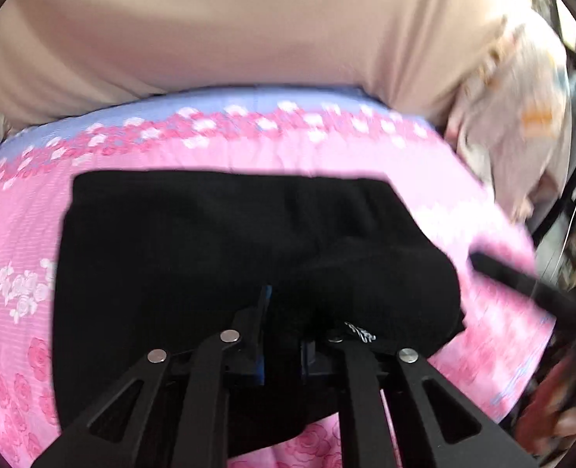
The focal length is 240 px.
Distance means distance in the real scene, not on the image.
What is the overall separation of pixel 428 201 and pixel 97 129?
62.7 centimetres

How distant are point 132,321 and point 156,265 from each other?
0.161 ft

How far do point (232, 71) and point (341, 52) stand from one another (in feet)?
0.707

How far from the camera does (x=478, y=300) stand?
0.236 m

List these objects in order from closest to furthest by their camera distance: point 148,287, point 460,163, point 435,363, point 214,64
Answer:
point 148,287
point 435,363
point 214,64
point 460,163

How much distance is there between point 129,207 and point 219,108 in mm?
309

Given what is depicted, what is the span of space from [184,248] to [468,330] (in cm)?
31.9

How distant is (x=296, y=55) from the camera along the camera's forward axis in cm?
35.4

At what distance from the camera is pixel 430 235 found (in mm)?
293

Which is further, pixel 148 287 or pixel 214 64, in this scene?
pixel 214 64

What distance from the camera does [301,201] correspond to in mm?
216

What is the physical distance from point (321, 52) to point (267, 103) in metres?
0.155

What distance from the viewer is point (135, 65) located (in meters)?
0.276

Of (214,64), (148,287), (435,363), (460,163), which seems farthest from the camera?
(460,163)

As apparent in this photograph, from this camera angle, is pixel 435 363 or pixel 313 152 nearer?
pixel 435 363

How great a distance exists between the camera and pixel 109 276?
0.154 m

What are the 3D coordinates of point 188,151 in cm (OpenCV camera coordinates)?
(-14.7, -12.2, 31.8)

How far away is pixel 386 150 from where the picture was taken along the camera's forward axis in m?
0.413

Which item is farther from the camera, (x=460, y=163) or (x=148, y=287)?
(x=460, y=163)

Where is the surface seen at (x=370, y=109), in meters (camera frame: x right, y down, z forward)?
(0.205, -0.305, 0.507)

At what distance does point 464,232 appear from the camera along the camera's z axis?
0.317 metres

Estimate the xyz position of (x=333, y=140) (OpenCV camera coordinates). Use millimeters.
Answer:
(80, -164, 393)

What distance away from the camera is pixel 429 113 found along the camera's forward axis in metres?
0.522
